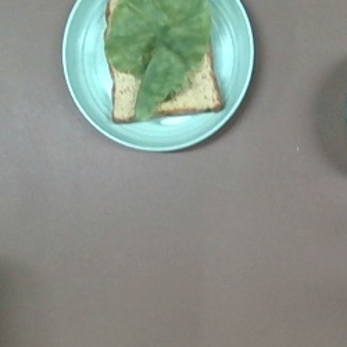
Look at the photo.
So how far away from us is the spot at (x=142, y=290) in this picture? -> 23.5 inches from the camera.
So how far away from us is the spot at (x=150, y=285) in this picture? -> 23.4 inches from the camera.
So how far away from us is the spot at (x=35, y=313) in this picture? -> 24.3 inches from the camera.
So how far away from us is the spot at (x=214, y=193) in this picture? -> 23.0 inches from the camera.
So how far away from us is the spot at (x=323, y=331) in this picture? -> 22.2 inches from the camera.
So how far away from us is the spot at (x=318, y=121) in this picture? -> 22.2 inches from the camera.
